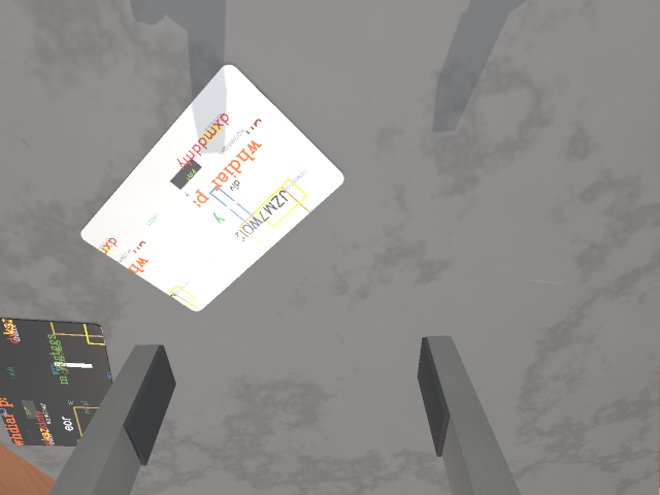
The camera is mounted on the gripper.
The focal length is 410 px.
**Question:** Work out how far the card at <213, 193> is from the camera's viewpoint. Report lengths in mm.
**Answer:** 148 mm from the camera.

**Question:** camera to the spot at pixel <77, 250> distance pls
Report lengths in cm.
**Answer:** The depth is 15.7 cm.

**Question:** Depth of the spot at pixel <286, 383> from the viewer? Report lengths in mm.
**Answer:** Looks like 203 mm.

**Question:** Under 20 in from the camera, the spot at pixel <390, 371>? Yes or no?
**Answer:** Yes

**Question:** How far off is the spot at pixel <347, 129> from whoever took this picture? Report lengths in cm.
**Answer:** The spot at pixel <347, 129> sits about 14.0 cm away.

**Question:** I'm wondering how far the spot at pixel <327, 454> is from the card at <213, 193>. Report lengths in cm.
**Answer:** That's roughly 16.7 cm.

